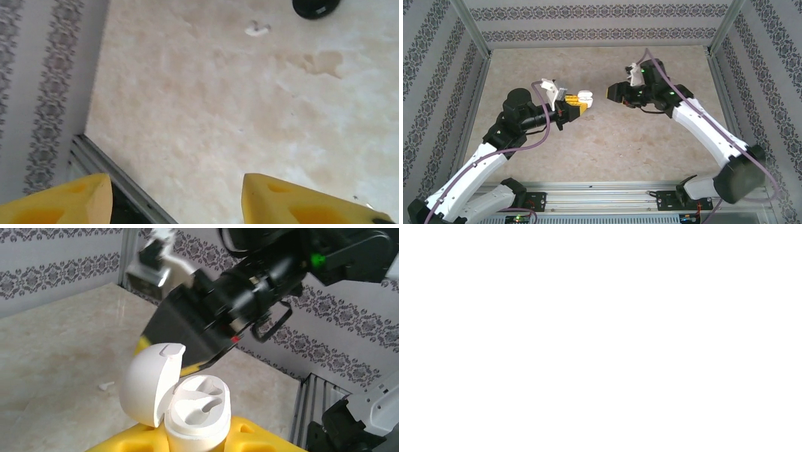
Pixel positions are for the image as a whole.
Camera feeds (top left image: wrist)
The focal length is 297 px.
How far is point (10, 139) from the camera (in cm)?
68.5
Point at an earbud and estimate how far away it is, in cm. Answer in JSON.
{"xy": [258, 29], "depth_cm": 37.0}
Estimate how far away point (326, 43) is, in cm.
30.4
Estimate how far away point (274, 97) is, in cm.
34.4
